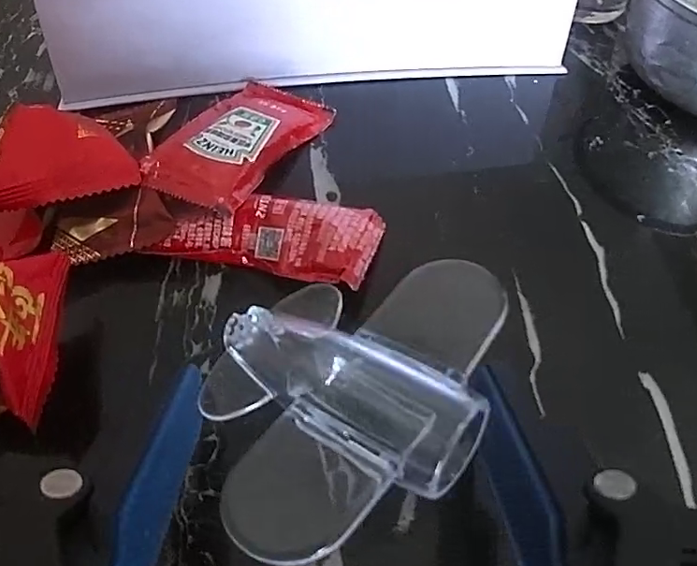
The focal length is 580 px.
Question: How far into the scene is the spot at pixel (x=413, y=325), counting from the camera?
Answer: 134 mm

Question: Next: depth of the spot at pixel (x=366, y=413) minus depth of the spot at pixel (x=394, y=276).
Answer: -56 mm

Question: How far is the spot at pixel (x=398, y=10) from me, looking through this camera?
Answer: 203 mm

